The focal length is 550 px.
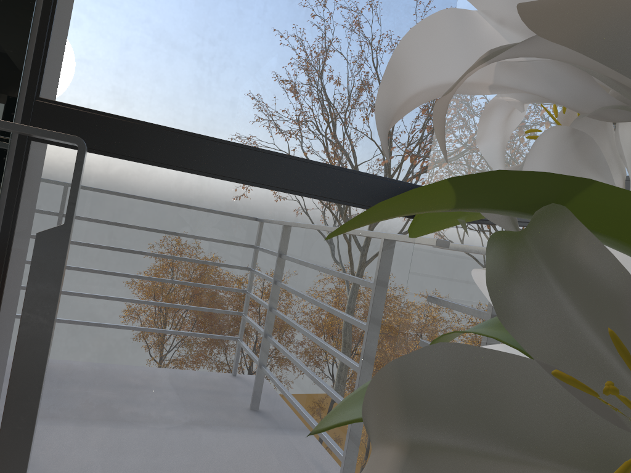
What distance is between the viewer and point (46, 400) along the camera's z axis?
225 inches

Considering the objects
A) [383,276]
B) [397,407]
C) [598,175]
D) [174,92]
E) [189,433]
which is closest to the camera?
[397,407]

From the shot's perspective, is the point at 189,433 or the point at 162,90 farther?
the point at 189,433

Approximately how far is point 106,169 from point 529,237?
11.6 ft

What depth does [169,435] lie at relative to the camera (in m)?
6.04

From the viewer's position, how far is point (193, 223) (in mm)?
3647

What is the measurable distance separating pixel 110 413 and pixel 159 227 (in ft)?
10.2

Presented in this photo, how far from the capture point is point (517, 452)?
20cm

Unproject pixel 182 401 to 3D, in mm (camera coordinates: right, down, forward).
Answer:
(-1587, 2026, 6501)

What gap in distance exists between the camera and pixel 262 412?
675 centimetres

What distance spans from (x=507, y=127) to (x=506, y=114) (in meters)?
0.02

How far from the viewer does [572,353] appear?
0.64 ft

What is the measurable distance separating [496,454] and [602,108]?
0.17 meters

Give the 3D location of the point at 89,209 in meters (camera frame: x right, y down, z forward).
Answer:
(-1.39, -0.14, 3.37)

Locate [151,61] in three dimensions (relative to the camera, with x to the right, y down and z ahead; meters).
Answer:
(-1.08, -1.11, 3.58)

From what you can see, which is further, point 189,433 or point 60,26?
point 189,433

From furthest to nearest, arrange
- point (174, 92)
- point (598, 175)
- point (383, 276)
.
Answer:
point (383, 276), point (174, 92), point (598, 175)

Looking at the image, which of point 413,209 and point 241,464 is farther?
point 241,464

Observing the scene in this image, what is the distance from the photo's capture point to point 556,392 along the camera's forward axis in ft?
0.63

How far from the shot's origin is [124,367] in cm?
643

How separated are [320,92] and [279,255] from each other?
15.6 metres

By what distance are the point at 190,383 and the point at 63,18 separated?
4.37 m

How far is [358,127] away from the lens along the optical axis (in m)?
4.13
